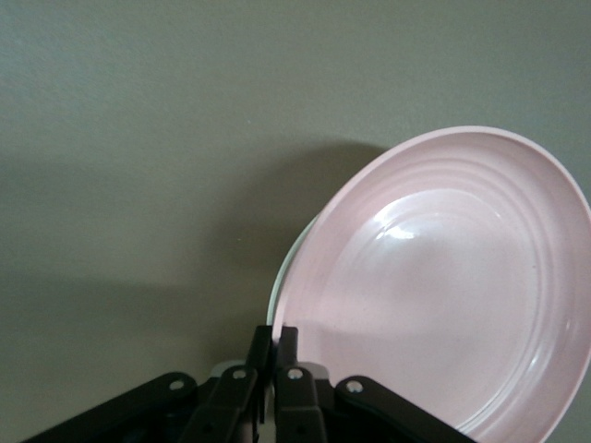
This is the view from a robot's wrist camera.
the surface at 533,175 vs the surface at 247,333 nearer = The surface at 533,175
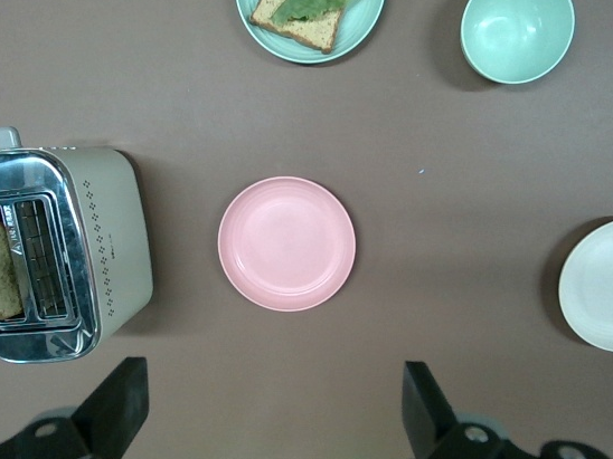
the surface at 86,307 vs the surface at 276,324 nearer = The surface at 86,307
